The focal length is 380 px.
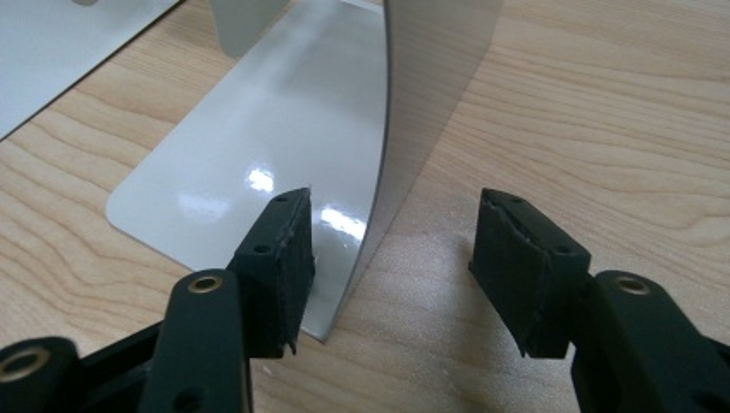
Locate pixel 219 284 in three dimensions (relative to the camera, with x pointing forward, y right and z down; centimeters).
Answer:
(6.1, -2.4, 1.3)

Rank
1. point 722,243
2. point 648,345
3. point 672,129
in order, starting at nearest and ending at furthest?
point 648,345, point 722,243, point 672,129

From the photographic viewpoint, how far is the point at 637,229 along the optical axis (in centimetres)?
11.2

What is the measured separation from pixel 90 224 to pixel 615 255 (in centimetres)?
16.1

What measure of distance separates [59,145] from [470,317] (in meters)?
0.153

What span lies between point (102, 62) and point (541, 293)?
185 mm

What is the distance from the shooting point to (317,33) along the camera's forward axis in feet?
0.531

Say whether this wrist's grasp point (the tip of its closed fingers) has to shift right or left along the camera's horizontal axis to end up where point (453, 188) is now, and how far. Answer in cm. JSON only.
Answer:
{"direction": "right", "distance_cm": 2.0}

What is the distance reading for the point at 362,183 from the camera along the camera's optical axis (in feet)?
0.403

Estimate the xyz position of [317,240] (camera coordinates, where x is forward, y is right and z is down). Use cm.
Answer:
(11.3, -1.4, 1.0)

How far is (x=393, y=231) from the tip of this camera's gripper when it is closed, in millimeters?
2

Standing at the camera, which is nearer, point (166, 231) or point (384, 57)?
point (166, 231)

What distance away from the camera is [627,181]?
0.397 ft

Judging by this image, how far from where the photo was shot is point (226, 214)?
11.8cm

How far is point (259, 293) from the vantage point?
0.065 meters

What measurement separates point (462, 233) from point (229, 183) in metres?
0.077

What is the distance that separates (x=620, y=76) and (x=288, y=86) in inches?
5.12

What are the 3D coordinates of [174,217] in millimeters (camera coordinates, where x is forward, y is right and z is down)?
(118, -60, 4)

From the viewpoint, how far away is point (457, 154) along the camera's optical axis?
0.128 m

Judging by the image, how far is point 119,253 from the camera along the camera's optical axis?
113 millimetres

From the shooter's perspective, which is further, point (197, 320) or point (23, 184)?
point (23, 184)

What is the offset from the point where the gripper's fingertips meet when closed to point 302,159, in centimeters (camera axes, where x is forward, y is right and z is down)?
(1.6, -3.0, -2.3)

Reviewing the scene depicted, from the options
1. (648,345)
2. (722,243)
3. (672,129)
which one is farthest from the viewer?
(672,129)

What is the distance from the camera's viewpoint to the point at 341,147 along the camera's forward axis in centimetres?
13.1

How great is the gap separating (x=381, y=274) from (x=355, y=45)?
0.101 metres

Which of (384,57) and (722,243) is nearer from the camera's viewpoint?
(722,243)

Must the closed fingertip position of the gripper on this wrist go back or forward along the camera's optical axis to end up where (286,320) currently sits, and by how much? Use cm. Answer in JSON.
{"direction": "back", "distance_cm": 4.4}
